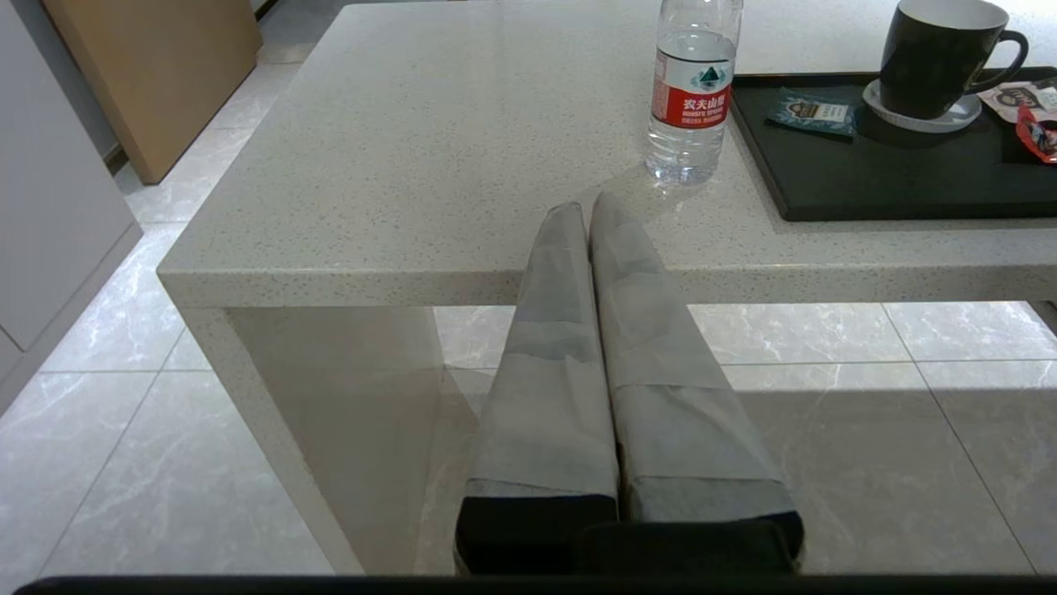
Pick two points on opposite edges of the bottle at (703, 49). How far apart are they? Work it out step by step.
Real size ≈ 5.9 cm
Edge pixels: (657, 44), (735, 54)
Size in the image = √((735 − 657)² + (54 − 44)²) = 79 px
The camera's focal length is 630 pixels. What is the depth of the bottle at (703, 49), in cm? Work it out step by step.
Distance = focal length × real size / size in the image = 630 × 5.9 / 79 = 47.1 cm
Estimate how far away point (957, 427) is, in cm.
133.5
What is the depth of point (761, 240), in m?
0.495
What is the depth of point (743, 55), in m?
0.759
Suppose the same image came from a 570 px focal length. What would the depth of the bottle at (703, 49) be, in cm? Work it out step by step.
Distance = focal length × real size / size in the image = 570 × 5.9 / 79 = 42.6 cm
